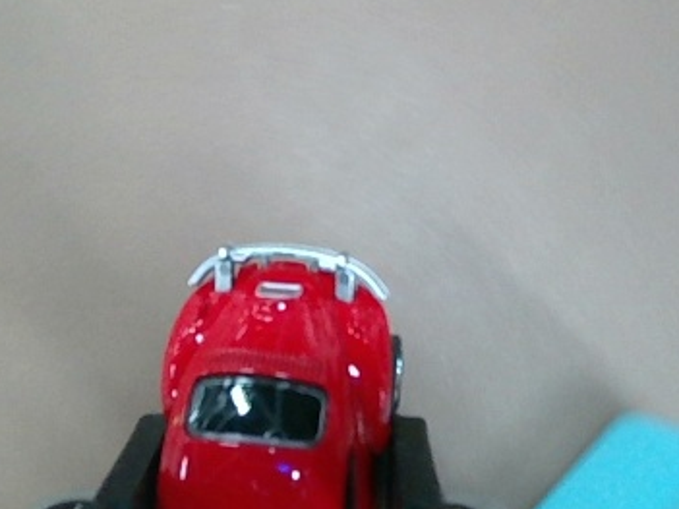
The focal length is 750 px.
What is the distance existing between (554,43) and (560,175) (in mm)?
54

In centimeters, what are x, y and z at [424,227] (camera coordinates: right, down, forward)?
(3.4, -1.1, 30.1)

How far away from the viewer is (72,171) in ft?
0.983

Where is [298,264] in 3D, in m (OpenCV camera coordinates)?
(-0.008, 0.002, 0.156)

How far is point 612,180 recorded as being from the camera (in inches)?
11.84

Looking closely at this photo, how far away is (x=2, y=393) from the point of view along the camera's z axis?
0.985 ft

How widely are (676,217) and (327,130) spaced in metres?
0.145

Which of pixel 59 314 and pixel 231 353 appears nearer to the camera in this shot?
pixel 231 353

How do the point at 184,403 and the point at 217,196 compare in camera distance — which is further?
the point at 217,196

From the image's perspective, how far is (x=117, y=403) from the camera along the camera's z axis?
0.987ft

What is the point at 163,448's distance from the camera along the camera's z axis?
5.32 inches

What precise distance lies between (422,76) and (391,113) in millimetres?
20

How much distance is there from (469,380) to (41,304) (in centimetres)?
17.3

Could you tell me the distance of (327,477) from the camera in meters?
0.129

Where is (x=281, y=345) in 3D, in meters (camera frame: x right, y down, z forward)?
(-0.010, 0.016, 0.136)

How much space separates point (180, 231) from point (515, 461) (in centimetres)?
16.1

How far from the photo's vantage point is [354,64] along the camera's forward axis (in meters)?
0.300

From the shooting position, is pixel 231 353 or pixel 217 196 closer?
pixel 231 353

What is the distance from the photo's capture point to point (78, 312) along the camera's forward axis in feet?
0.985

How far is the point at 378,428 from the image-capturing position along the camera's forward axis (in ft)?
0.475

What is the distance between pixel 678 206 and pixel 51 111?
0.842 ft
